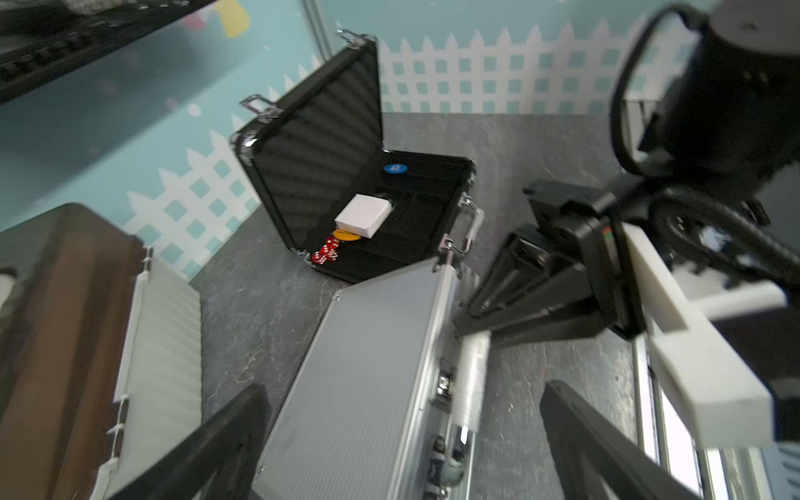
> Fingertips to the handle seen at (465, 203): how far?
Roughly 16.5 inches.
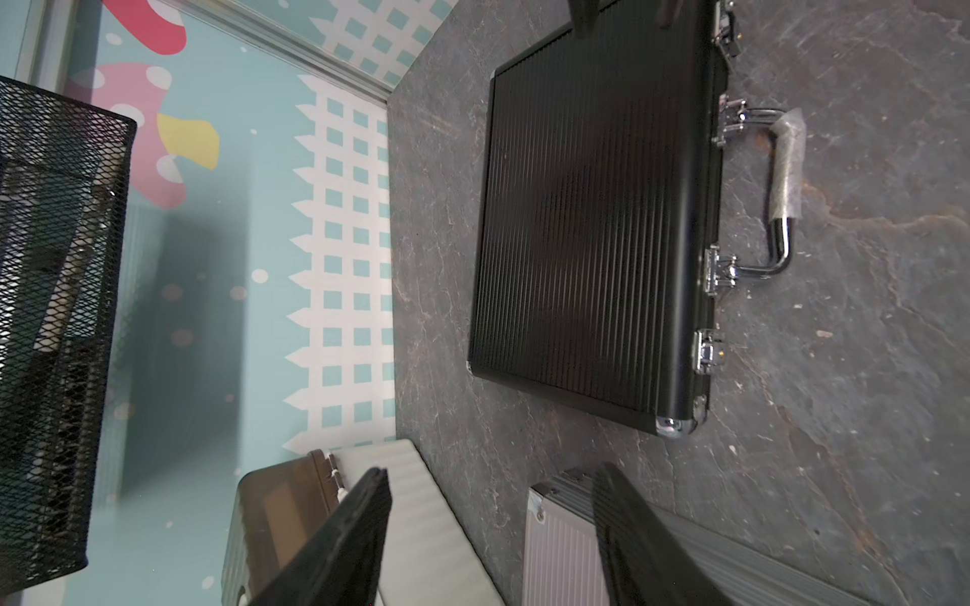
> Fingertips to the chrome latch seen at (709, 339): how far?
Roughly 7.1 inches.
